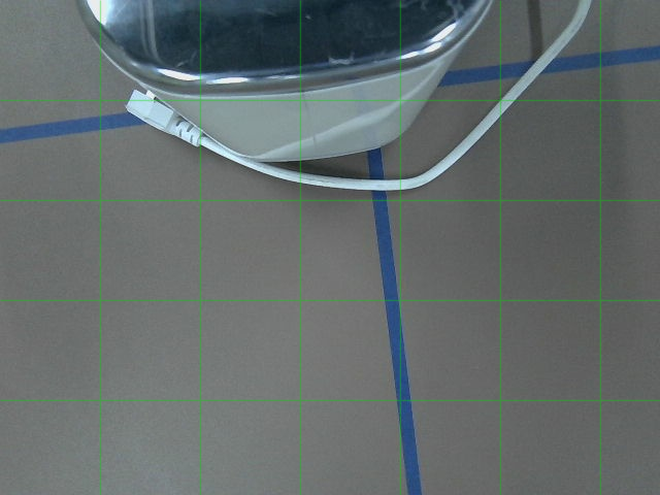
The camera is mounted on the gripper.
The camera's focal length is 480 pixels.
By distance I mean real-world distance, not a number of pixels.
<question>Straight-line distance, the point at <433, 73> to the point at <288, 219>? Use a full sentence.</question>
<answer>The estimated distance from the point at <288, 219> to the point at <433, 73> is 0.183 meters.</answer>
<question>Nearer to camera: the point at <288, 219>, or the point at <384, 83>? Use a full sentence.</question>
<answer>The nearer to the camera, of the point at <288, 219> and the point at <384, 83>, is the point at <384, 83>.</answer>
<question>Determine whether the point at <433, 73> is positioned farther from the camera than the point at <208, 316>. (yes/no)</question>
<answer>no</answer>
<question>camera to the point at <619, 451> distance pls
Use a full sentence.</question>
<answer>The point at <619, 451> is at a depth of 0.350 meters.</answer>
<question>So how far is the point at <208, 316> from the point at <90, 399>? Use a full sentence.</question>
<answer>The point at <208, 316> and the point at <90, 399> sit about 0.111 meters from each other.</answer>
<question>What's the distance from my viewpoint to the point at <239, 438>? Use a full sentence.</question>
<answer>The scene depth at the point at <239, 438> is 0.358 meters.</answer>
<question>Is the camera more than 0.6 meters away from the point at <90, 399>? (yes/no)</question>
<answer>no</answer>
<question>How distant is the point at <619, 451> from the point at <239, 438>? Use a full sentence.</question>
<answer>The distance from the point at <239, 438> to the point at <619, 451> is 0.281 meters.</answer>
